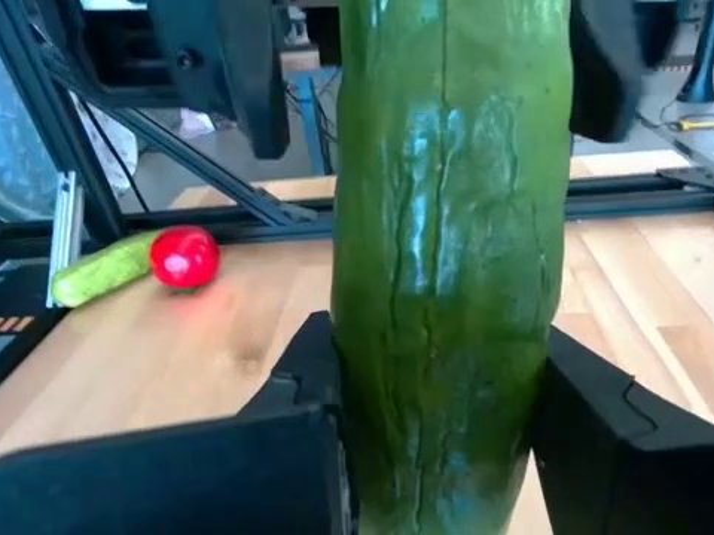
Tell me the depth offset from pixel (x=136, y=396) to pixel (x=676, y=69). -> 3230mm
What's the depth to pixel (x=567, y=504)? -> 69mm
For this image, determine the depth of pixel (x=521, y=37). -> 67mm
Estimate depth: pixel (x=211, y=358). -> 428mm
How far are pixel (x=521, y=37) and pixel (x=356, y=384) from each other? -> 56mm
